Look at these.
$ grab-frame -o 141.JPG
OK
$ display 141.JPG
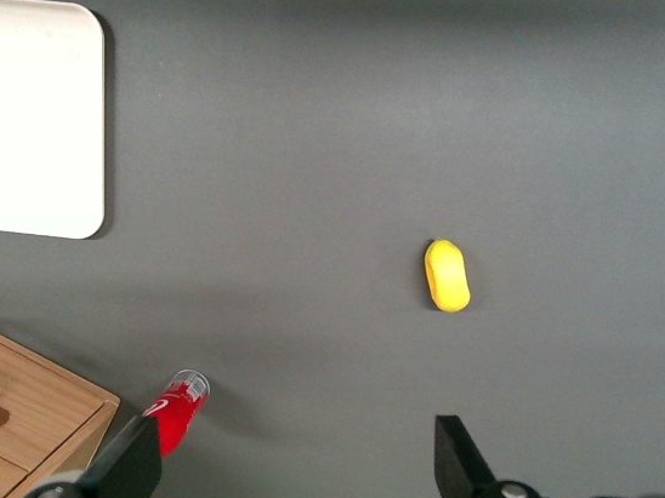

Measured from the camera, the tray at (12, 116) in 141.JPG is 0.544 metres away.
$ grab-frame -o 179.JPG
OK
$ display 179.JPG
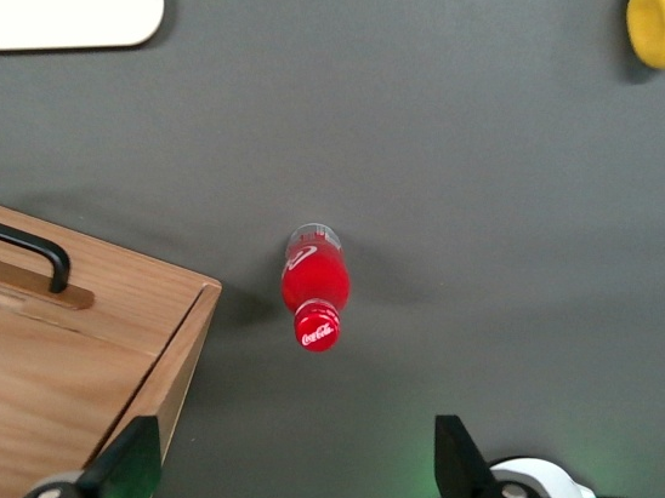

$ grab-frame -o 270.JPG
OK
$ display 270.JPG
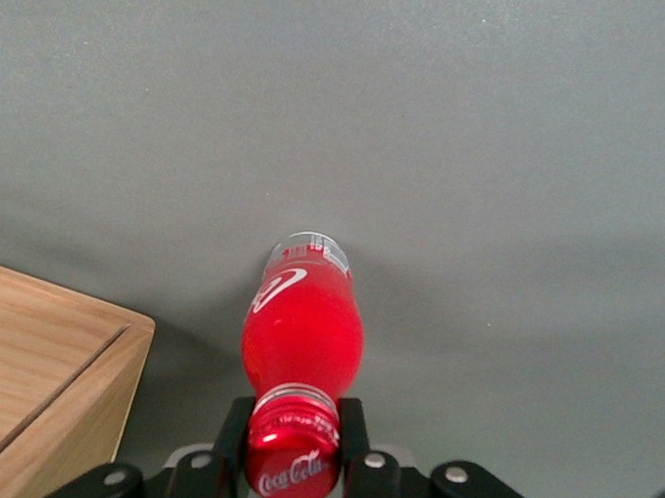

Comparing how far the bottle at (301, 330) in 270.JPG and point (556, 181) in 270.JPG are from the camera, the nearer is the bottle at (301, 330) in 270.JPG.
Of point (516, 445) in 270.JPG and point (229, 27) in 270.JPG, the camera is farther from point (516, 445) in 270.JPG.
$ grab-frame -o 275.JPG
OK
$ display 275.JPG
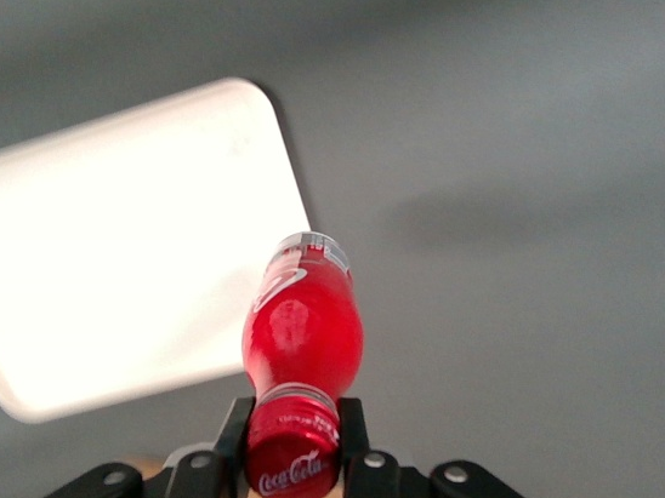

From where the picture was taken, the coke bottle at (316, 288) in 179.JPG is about 0.318 metres away.
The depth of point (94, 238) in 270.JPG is 0.290 metres.
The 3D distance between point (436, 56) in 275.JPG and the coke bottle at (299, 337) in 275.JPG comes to 0.327 metres.
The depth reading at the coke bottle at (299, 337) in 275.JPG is 0.167 metres.
